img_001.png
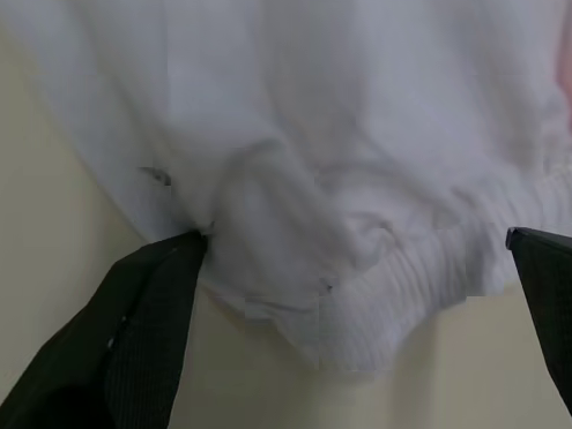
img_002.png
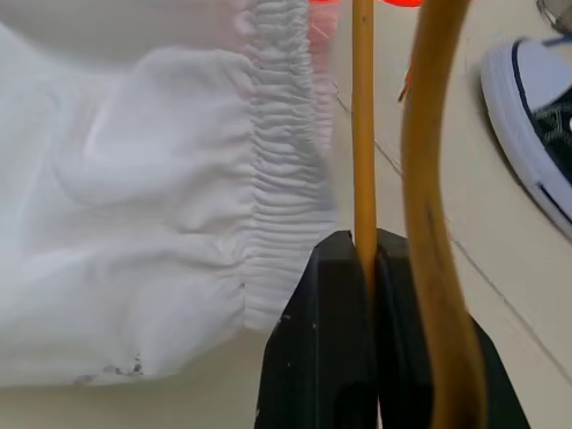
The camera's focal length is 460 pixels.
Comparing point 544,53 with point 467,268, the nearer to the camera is point 467,268.
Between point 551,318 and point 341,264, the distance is 25.6 centimetres.
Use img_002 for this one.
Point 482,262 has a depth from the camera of 26.3 centimetres.
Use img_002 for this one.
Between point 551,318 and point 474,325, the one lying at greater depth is point 551,318.
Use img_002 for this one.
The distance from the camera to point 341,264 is 7.5 centimetres.
